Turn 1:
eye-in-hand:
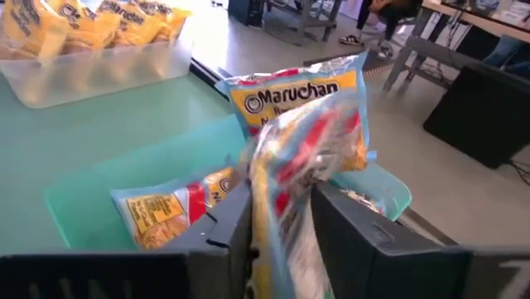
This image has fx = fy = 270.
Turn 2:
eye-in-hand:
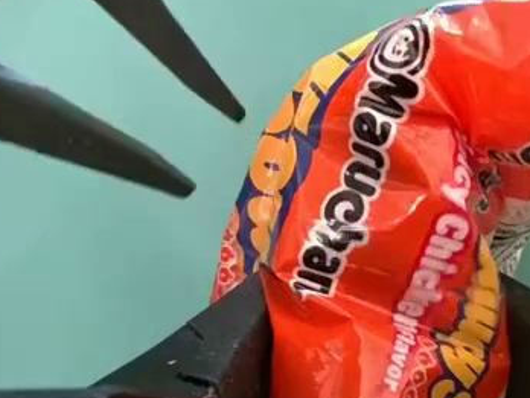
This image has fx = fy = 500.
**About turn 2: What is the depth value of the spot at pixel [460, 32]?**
About 7cm.

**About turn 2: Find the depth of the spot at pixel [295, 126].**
About 9cm.

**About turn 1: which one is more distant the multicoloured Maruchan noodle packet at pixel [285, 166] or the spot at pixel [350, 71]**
The spot at pixel [350, 71].

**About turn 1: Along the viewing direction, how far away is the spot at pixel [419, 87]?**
About 306cm.

